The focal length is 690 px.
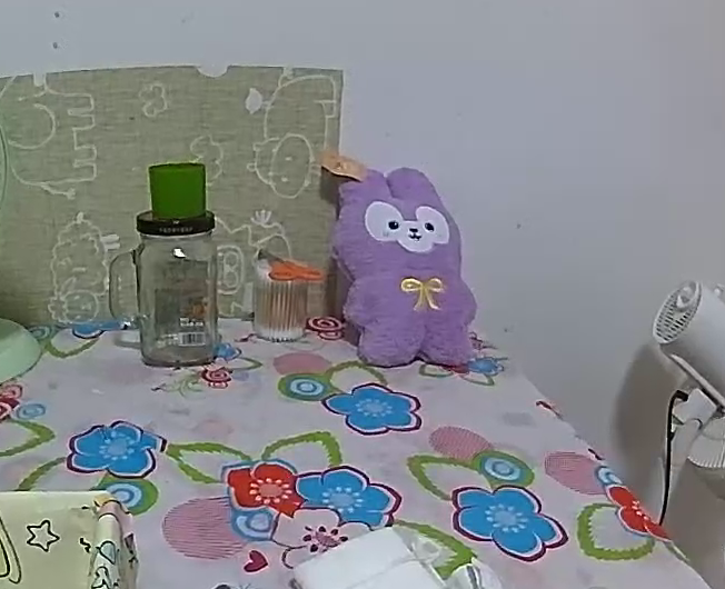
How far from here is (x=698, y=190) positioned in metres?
0.891

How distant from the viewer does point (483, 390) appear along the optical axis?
25.00 inches

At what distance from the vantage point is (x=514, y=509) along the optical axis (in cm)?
45.1

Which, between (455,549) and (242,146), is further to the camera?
(242,146)

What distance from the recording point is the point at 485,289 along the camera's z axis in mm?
844

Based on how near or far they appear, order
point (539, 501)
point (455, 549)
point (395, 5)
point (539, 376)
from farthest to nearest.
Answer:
point (539, 376)
point (395, 5)
point (539, 501)
point (455, 549)

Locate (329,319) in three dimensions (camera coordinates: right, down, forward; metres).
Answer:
(-0.037, 0.029, 0.780)

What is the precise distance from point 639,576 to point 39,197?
2.165 feet

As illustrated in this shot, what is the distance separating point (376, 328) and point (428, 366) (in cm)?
6.5

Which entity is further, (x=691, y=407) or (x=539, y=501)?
(x=691, y=407)

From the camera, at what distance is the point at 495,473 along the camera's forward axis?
1.615 feet

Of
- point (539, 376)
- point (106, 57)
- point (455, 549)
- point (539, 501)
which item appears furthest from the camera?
point (539, 376)

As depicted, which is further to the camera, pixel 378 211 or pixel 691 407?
pixel 691 407

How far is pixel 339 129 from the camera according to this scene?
0.743m

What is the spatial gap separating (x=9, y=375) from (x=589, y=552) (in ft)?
1.689

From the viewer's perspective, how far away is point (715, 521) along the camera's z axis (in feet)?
3.671

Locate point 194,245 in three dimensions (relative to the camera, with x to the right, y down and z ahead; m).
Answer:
(-0.148, -0.046, 0.600)

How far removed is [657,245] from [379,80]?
1.453ft

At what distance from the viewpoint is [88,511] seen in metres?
0.253

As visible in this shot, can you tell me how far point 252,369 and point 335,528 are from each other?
248 mm

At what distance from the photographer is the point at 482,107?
30.62 inches

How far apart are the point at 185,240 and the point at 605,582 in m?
0.438

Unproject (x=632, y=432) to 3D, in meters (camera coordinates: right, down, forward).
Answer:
(0.420, 0.185, 0.979)
